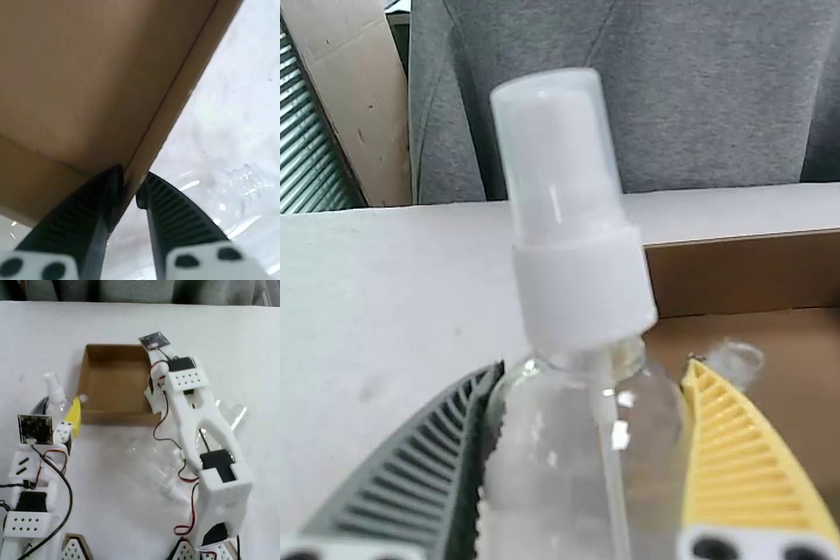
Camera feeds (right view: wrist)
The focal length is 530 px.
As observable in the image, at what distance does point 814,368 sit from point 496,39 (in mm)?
344

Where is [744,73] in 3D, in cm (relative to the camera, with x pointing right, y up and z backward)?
(14.2, 15.9, -40.8)

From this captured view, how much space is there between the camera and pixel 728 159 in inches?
17.31

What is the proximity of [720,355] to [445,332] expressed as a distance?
6.32 inches

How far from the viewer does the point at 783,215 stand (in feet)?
1.33

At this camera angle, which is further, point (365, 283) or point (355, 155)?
point (355, 155)

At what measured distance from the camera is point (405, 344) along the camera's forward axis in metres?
0.31

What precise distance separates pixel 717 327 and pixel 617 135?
0.689 ft

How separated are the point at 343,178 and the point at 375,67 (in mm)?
275

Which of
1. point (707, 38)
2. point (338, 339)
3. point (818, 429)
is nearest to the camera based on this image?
point (818, 429)

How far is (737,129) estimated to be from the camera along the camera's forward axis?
0.43m

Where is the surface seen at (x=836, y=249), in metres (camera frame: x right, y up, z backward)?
(0.146, 0.016, -0.278)

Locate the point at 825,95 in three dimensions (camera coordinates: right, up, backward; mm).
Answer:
(222, 155, -444)

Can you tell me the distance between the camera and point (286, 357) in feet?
1.03

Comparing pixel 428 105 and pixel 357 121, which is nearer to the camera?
pixel 428 105

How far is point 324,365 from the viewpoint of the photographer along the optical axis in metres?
0.31

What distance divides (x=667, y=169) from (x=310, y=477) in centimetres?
34.2

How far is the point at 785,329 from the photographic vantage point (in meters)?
0.30

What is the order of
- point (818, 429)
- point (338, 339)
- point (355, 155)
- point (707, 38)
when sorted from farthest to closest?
point (355, 155) → point (707, 38) → point (338, 339) → point (818, 429)

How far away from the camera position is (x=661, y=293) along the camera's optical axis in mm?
302

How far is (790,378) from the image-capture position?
269mm

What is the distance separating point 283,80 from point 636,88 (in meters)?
0.71

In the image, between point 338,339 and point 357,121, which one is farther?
point 357,121
